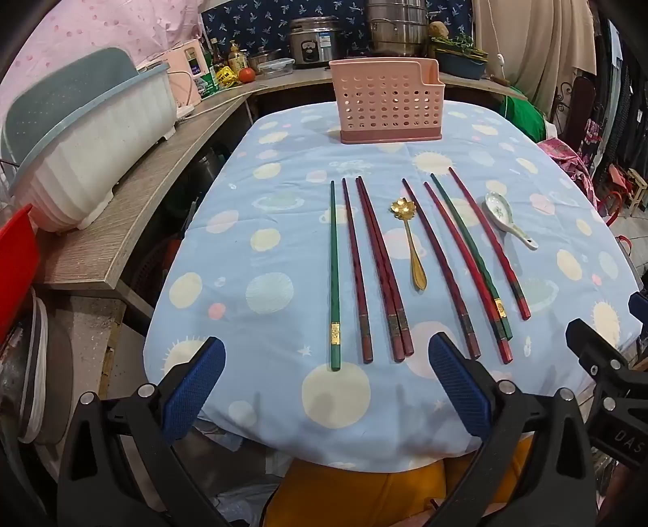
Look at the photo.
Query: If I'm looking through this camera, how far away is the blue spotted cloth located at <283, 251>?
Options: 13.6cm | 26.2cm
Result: 26.2cm
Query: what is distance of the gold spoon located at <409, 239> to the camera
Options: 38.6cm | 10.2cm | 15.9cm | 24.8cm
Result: 24.8cm
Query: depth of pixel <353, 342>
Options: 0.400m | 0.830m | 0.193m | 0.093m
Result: 0.193m
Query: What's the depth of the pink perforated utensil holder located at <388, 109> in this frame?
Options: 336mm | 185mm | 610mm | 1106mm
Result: 336mm
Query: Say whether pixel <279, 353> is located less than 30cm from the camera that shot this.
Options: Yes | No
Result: Yes
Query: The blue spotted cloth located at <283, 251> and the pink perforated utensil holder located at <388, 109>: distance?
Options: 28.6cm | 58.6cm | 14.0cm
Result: 28.6cm
